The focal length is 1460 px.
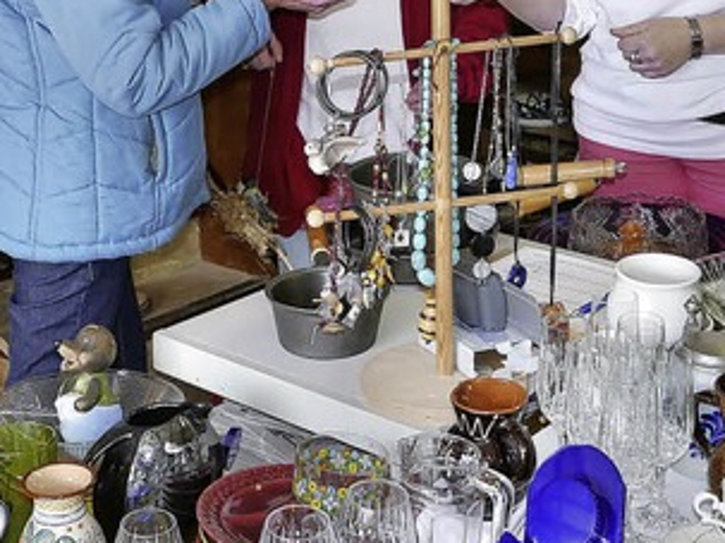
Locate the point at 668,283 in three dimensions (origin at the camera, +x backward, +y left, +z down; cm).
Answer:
(-185, -39, 2)

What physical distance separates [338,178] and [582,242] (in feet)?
1.91

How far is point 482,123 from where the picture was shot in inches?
88.5

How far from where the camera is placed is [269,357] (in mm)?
2013

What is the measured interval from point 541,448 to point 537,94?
3886 mm

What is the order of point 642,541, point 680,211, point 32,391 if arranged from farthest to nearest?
point 680,211 → point 32,391 → point 642,541

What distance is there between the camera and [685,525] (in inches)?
61.4

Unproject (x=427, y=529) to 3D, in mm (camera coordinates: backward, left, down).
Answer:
(-1522, -67, 264)

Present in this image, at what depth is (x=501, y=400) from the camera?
1.72 meters

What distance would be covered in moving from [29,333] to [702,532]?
1.42 m

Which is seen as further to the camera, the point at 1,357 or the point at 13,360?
the point at 1,357

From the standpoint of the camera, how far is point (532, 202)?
6.31ft

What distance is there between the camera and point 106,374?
6.03 feet

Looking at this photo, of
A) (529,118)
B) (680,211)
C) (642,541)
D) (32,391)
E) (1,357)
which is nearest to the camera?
(642,541)

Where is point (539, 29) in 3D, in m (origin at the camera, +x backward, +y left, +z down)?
(-2.49, -0.30, -0.42)

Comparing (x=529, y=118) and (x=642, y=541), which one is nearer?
(x=642, y=541)

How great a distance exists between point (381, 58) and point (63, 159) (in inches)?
32.4

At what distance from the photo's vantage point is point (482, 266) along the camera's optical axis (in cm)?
198

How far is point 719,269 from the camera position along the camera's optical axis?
216 cm

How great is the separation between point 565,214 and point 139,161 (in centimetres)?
72

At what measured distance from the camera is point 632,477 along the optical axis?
1588 mm

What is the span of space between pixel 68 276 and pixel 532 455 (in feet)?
3.74

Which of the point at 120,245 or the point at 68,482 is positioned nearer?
the point at 68,482
